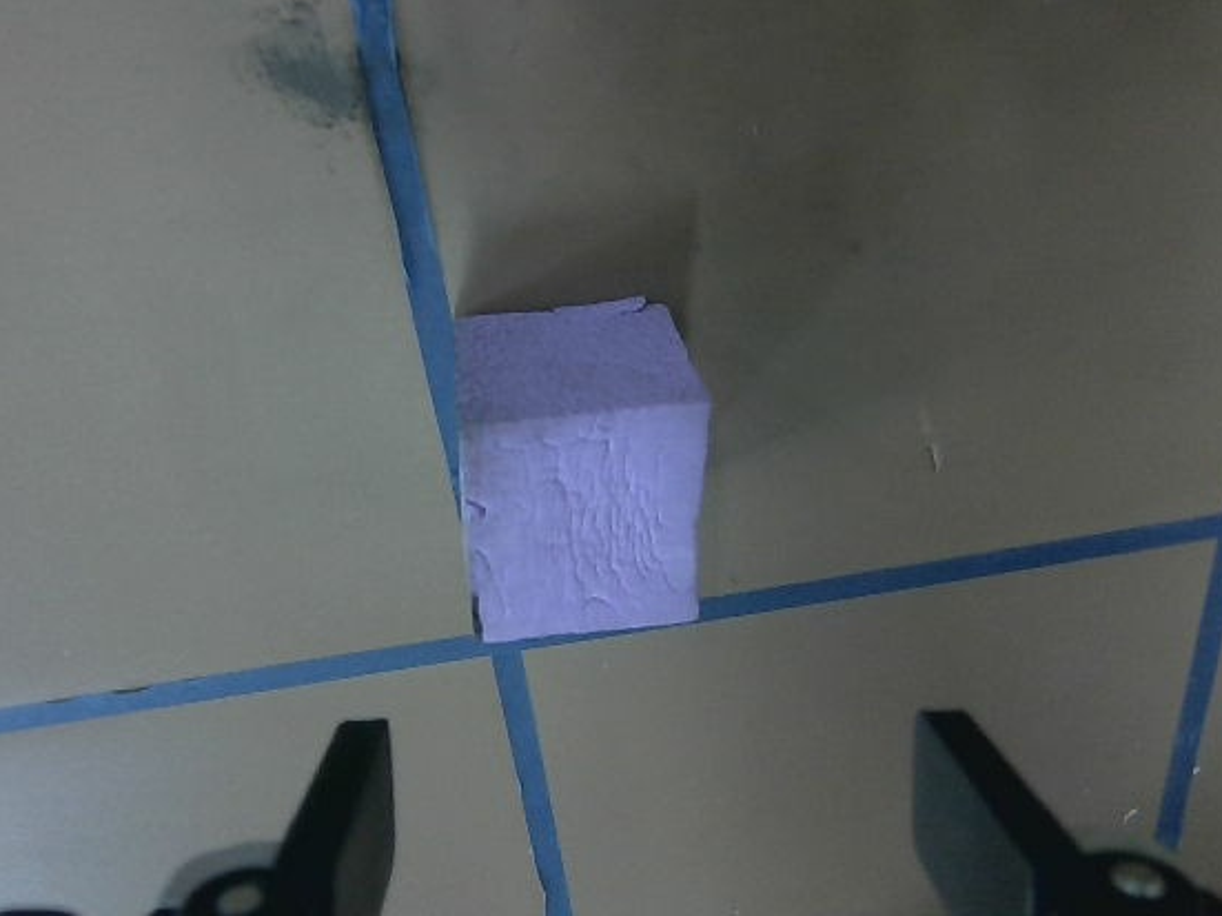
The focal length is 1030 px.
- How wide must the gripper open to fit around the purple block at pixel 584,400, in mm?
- My estimate is 55 millimeters.
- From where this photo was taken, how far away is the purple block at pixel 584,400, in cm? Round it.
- That's 23 centimeters.
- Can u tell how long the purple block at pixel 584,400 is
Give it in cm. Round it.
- Around 8 centimeters, longest side.
